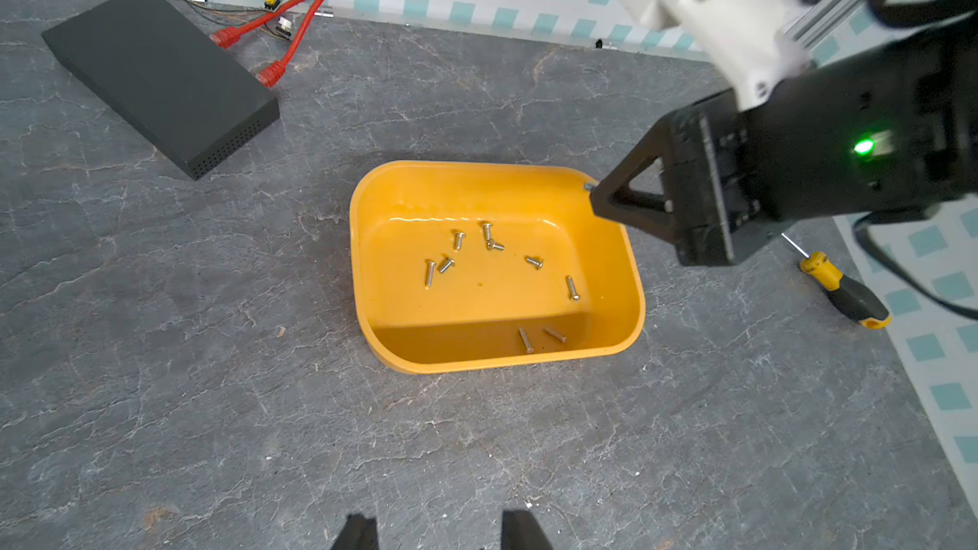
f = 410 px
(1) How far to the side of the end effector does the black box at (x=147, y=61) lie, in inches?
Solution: left: 9.5
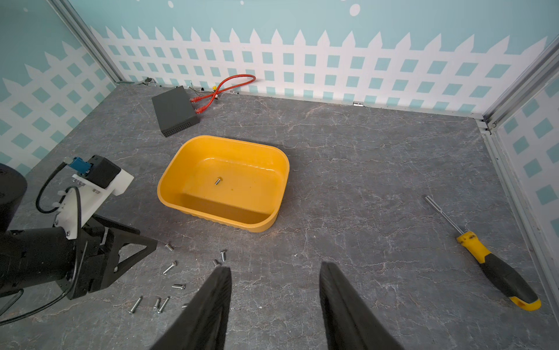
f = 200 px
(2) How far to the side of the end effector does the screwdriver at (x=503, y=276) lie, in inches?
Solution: right: 13.4
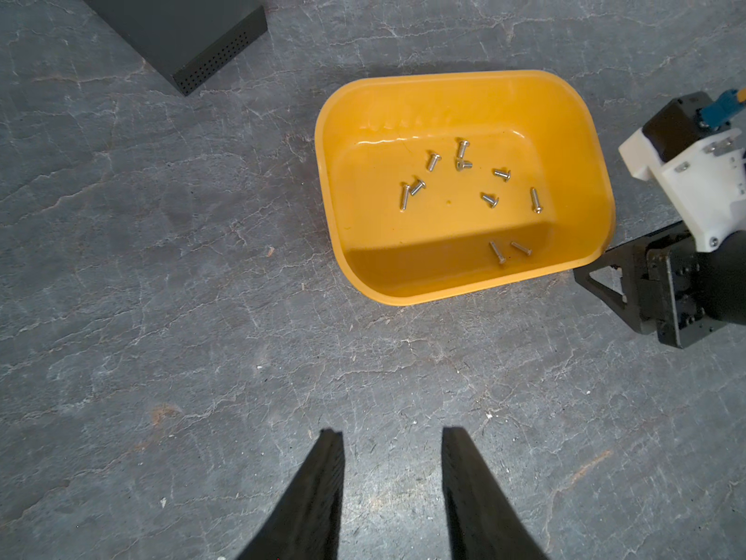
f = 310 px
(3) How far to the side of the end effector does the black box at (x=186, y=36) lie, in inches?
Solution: left: 6.4
